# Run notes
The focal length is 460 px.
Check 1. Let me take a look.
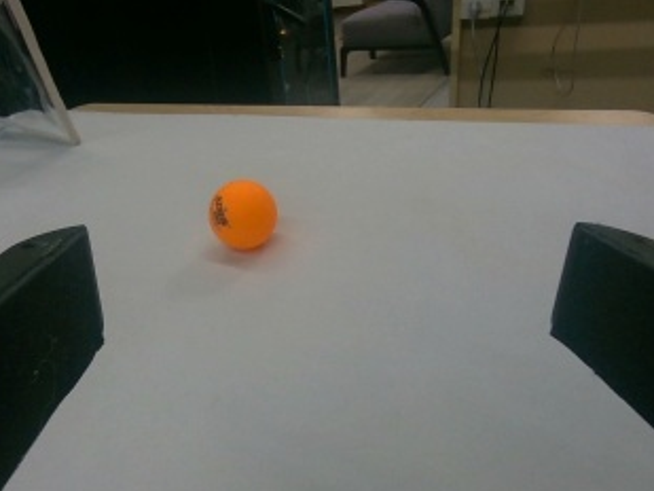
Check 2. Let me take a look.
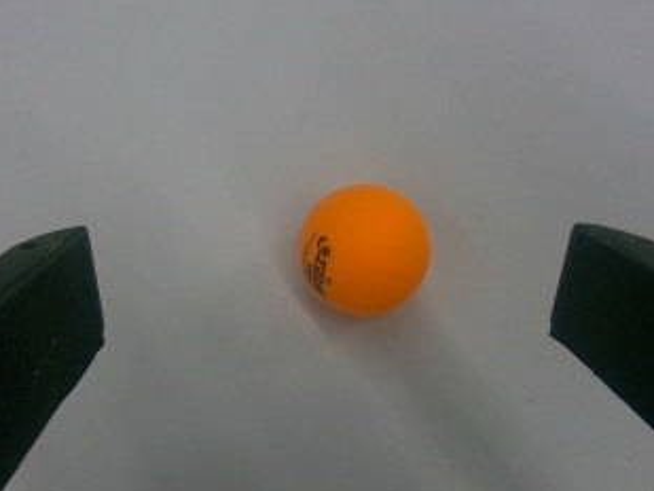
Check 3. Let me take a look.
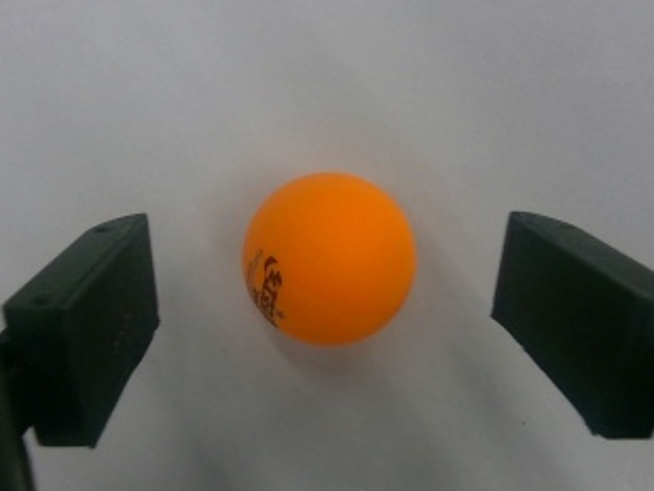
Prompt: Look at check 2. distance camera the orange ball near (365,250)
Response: It's roughly 13 cm from the lens.

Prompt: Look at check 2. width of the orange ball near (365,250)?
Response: Close to 4 cm.

